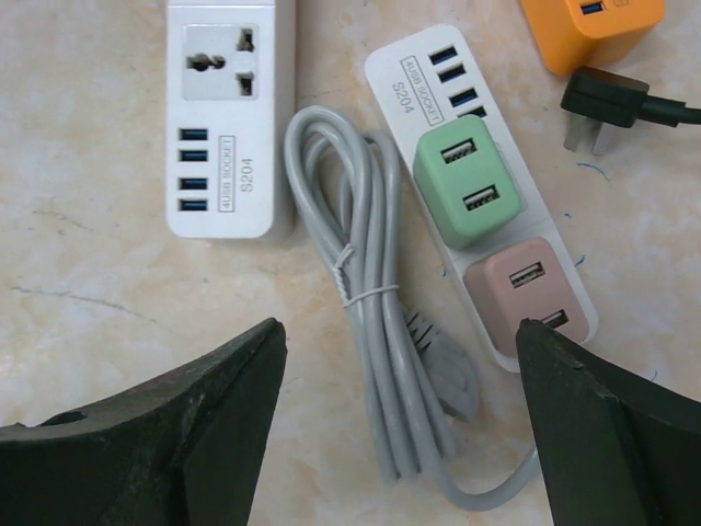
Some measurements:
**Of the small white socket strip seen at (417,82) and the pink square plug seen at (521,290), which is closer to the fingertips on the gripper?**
the pink square plug

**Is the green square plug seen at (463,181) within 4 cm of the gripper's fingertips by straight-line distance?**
no

